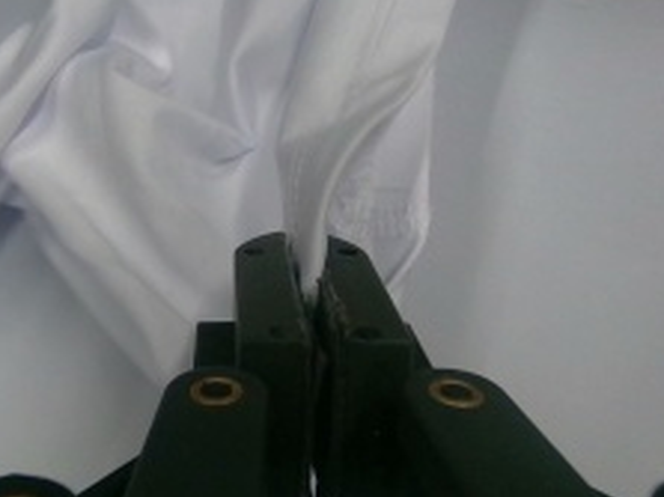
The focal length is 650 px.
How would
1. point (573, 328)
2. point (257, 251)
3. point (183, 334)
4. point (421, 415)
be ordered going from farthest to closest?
point (573, 328) → point (183, 334) → point (257, 251) → point (421, 415)

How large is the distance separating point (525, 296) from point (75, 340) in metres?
0.111

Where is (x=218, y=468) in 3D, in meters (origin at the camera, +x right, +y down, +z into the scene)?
(-0.011, 0.021, 0.059)

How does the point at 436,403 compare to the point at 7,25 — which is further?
the point at 7,25

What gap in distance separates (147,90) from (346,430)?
111 mm

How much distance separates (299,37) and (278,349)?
10.9 centimetres

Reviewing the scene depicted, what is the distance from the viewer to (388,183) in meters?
0.152

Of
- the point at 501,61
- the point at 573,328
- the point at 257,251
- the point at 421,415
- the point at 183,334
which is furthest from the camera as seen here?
the point at 501,61

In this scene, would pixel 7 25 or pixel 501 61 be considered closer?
pixel 7 25

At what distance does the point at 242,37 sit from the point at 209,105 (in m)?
0.019

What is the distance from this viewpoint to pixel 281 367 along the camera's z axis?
0.261 feet

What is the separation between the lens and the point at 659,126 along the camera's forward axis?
0.598 feet

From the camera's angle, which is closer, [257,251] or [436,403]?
[436,403]

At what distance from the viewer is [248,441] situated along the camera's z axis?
2.50 inches

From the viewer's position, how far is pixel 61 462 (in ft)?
0.460

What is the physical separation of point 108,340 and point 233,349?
85 mm

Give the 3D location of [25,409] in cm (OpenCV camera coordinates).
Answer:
(-7.6, 4.0, 15.1)

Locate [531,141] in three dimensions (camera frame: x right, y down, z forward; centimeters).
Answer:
(5.2, -2.9, 18.1)

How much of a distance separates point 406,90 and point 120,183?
0.070 metres

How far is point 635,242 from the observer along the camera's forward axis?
16.6cm

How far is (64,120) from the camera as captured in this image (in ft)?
0.506

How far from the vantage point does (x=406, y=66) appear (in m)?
0.156

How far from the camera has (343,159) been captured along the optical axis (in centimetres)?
14.0
